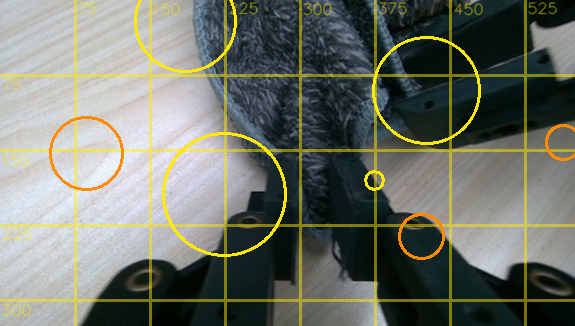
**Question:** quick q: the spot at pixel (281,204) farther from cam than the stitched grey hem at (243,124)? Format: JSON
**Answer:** {"value": false}

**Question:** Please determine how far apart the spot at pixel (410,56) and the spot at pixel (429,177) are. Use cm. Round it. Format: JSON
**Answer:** {"value_cm": 5}

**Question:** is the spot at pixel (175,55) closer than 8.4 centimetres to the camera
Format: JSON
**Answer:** {"value": false}

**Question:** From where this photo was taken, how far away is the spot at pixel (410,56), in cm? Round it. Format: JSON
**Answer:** {"value_cm": 11}

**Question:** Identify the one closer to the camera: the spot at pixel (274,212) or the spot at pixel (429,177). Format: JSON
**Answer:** {"value": "spot at pixel (274,212)"}

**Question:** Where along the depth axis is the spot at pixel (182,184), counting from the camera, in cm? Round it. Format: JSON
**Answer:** {"value_cm": 11}

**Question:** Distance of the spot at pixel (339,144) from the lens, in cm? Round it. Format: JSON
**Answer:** {"value_cm": 10}

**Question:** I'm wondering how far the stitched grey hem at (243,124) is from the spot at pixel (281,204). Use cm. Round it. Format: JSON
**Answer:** {"value_cm": 4}

